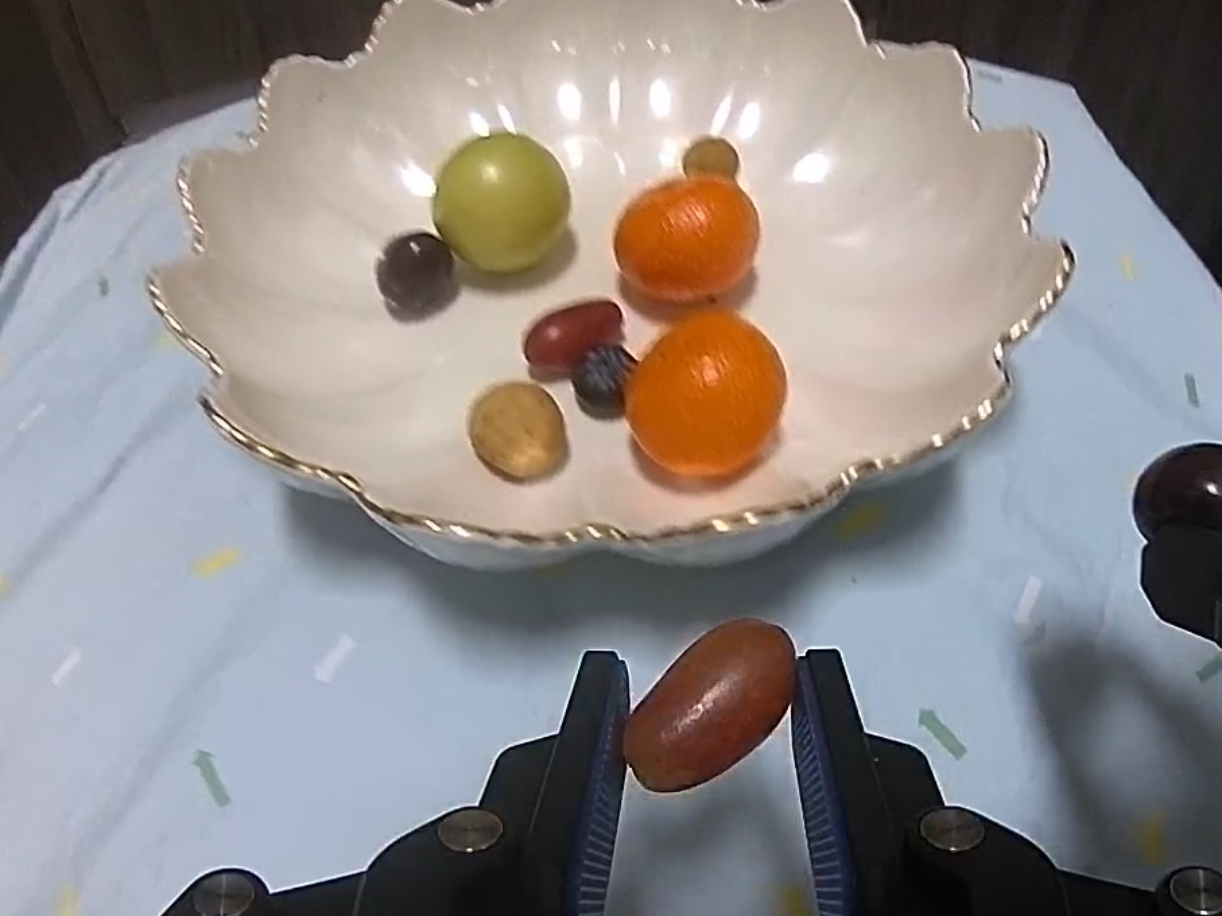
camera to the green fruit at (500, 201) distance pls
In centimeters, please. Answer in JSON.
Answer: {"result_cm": 25.6}
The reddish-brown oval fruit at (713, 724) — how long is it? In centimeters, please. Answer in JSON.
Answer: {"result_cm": 3.1}
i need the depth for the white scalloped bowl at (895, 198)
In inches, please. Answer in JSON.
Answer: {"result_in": 11.7}
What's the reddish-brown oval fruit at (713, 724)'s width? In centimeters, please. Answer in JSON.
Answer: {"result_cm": 1.8}
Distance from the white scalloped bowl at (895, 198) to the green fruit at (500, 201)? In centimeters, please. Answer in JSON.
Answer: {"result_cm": 14.5}
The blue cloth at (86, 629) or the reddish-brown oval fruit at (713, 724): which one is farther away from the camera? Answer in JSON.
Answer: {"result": "blue cloth"}
